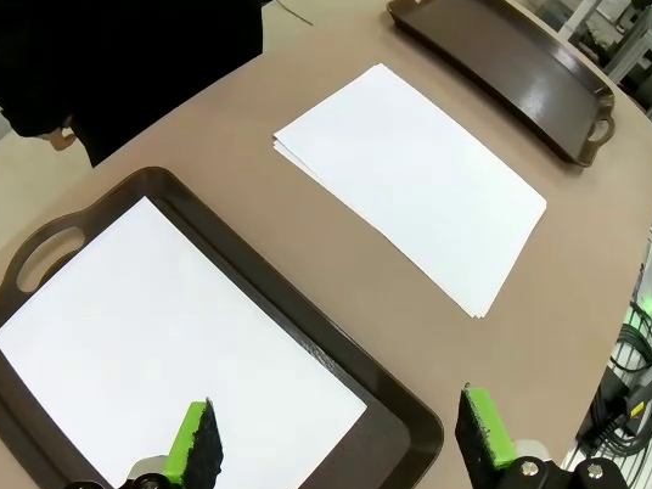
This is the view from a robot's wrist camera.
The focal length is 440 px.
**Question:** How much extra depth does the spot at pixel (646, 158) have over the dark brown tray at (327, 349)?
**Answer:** 277 mm

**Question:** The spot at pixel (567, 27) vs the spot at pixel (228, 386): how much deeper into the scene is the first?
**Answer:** 1344 mm

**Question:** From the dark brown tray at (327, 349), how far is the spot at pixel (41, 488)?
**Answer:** 286 mm

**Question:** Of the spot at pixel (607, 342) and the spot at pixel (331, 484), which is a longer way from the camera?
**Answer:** the spot at pixel (607, 342)

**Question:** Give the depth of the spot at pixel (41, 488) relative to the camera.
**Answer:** 270 mm

